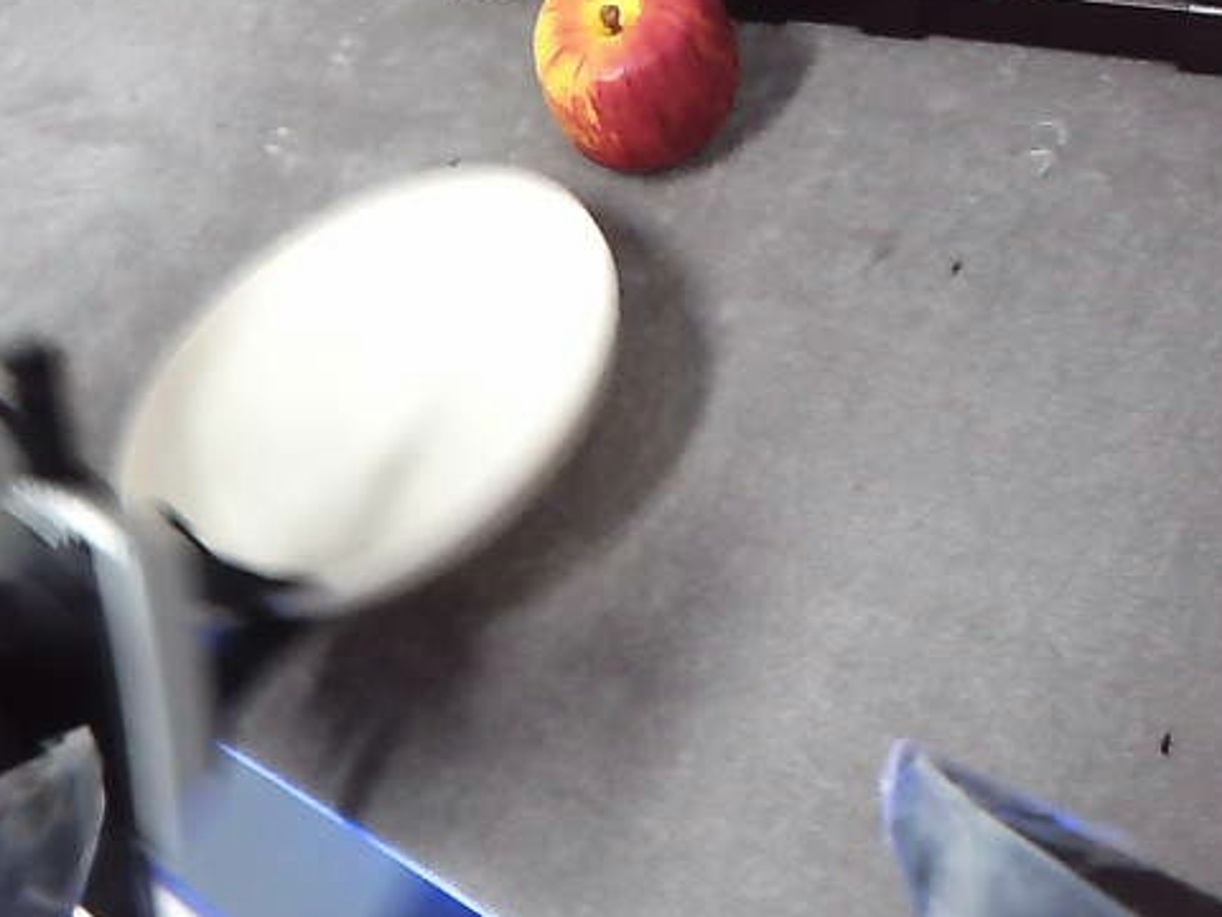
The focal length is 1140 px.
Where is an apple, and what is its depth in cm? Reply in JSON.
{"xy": [637, 59], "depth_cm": 39.0}
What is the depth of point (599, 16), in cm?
39.9
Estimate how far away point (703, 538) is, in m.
0.375
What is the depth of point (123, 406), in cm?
51.0
